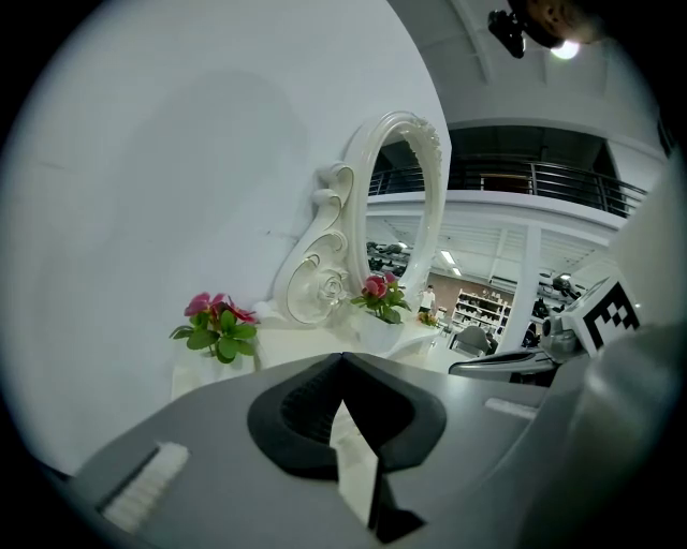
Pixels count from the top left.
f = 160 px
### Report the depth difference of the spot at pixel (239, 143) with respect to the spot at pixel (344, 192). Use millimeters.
-104mm

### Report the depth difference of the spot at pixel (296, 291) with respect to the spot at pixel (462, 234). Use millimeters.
-2583mm

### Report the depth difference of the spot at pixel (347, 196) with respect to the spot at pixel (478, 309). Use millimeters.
-4463mm

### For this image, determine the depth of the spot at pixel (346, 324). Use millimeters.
376mm

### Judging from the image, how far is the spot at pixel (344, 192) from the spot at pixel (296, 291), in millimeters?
196mm

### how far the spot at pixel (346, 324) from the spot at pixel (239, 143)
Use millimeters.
404mm

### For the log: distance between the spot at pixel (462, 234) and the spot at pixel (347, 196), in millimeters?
3608mm

